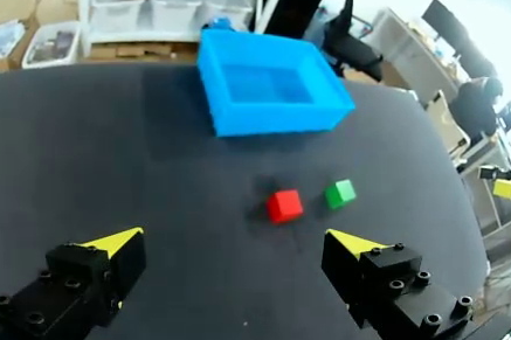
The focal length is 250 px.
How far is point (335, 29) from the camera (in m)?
1.397
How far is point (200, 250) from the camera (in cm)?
24.9
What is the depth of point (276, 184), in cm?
32.8
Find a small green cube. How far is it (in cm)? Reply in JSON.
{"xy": [342, 192], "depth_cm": 32.0}
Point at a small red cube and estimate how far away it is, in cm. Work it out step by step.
Location: (284, 206)
Opposite edges: (268, 211), (300, 200)
Span in the image = √((300 - 268)² + (211 - 200)²) = 34 px
Real span ≈ 4.2 cm
Distance = focal length × real span / span in the image = 250 × 4.2 / 34 = 30.9 cm
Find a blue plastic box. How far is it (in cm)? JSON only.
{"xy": [268, 83], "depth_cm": 44.1}
